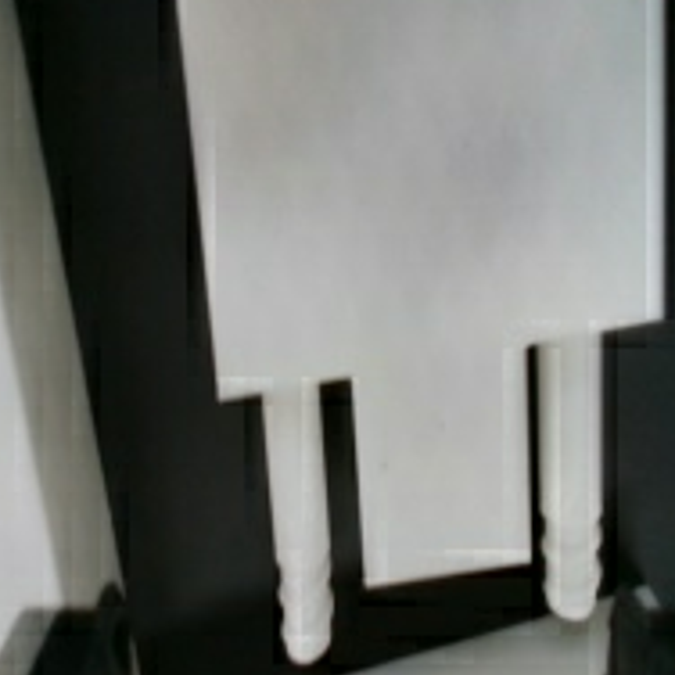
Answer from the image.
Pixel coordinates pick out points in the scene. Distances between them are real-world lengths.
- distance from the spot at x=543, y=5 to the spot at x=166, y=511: 4.8 in
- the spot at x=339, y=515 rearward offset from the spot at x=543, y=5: 1.7 in
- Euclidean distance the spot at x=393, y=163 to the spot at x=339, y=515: 2.6 in
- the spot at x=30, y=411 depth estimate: 5.1 in
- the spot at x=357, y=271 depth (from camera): 5.0 in
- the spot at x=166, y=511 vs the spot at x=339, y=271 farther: the spot at x=166, y=511
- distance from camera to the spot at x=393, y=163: 4.9 in
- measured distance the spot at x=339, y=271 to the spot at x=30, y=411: 2.8 in
